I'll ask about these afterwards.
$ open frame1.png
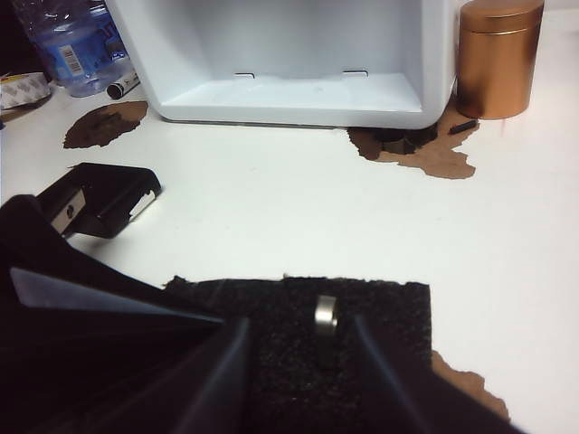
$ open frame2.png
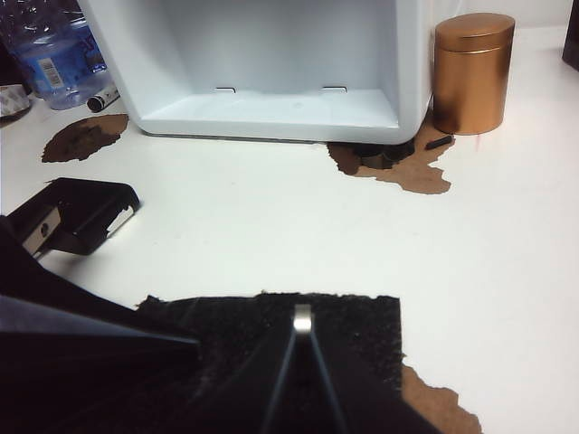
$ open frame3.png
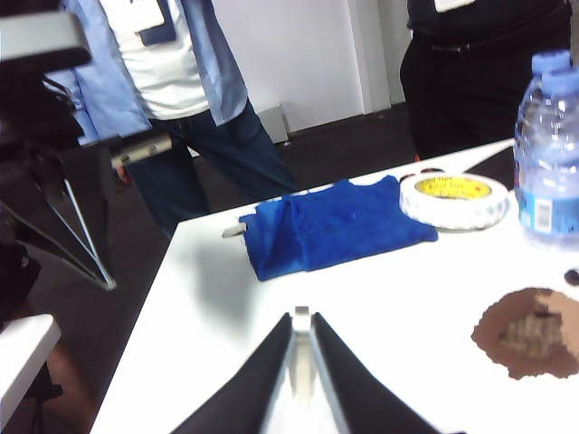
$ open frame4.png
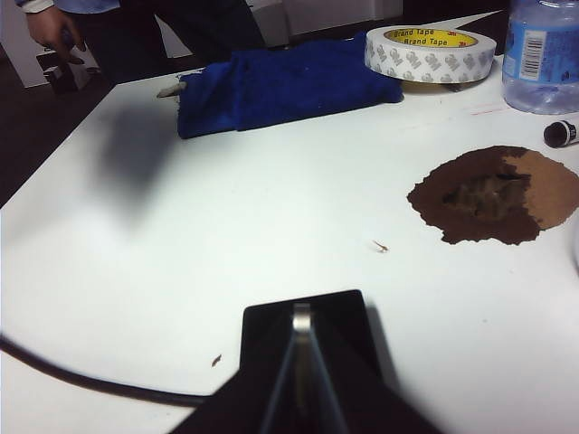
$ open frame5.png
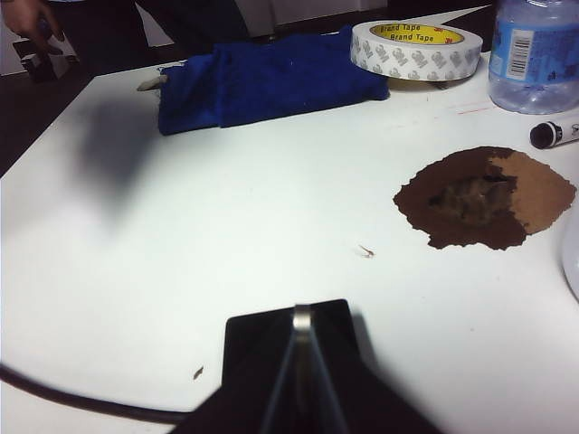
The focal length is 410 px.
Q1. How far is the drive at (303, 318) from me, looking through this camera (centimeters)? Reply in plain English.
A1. That's 9.7 cm.

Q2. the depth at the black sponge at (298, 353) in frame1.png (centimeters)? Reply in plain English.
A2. The depth is 12.8 cm.

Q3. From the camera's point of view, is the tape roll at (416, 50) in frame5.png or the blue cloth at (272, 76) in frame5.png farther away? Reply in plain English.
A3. The blue cloth is the more distant one.

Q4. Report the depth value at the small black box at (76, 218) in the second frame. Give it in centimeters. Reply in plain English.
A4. That's 24.8 cm.

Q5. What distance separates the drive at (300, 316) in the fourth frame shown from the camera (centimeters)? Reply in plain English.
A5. Its depth is about 10.1 cm.

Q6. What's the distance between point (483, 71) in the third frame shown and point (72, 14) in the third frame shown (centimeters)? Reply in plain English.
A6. It comes to 75.0 cm.

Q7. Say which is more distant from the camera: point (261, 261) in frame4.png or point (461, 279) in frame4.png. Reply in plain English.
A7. Probably point (261, 261) in frame4.png.

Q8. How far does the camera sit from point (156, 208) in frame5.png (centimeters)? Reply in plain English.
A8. Looks like 28.0 cm.

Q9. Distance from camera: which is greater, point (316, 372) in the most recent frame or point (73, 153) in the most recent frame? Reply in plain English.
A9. Point (73, 153) in the most recent frame, by depth.

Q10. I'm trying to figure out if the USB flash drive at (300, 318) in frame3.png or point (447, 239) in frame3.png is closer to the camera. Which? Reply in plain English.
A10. The USB flash drive at (300, 318) in frame3.png is closer.

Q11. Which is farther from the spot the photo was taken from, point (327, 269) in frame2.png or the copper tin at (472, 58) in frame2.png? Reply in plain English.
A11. The copper tin at (472, 58) in frame2.png is more distant.

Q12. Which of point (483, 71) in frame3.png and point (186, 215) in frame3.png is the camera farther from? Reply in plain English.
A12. Point (186, 215) in frame3.png is further.

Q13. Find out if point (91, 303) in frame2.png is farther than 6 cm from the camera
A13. yes

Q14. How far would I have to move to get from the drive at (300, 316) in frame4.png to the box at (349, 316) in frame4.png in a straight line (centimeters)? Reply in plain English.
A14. Estimated: 6.7 cm.

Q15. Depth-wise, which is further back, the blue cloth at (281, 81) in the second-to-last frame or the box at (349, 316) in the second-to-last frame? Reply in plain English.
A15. The blue cloth is farther.

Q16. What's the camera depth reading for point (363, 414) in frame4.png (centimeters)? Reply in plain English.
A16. 6.0 cm.

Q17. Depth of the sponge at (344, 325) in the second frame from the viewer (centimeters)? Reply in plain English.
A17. 13.4 cm.

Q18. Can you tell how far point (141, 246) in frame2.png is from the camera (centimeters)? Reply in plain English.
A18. Depth: 24.8 cm.

